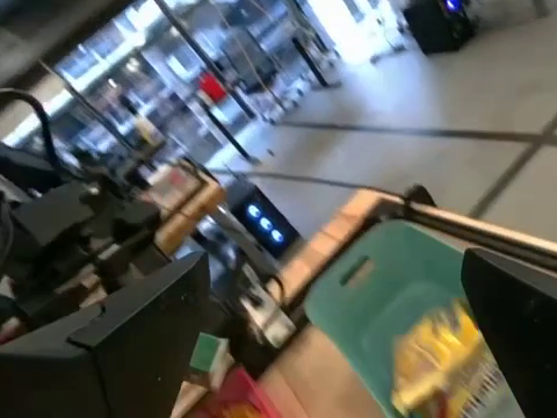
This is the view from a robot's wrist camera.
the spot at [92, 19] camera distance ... 3.71 metres.
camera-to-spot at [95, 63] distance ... 3.78 metres.
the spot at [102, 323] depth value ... 0.07 metres.
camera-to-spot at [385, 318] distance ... 0.56 metres.
